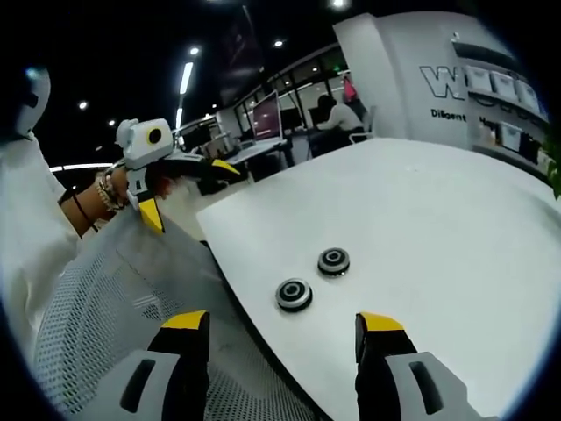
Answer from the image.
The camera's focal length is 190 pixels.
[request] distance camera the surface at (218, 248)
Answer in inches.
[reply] Approximately 14.5 in.
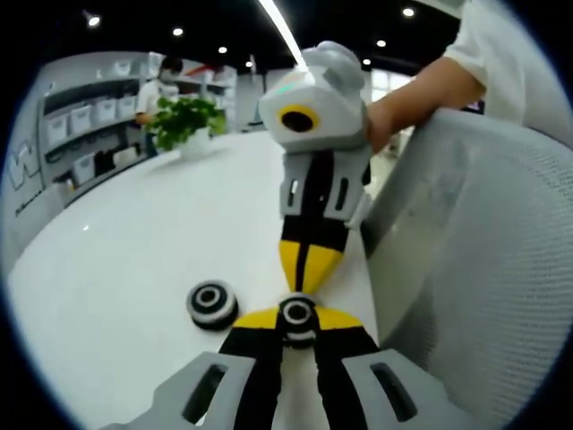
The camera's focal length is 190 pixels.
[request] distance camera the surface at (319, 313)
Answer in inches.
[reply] Approximately 4.1 in.
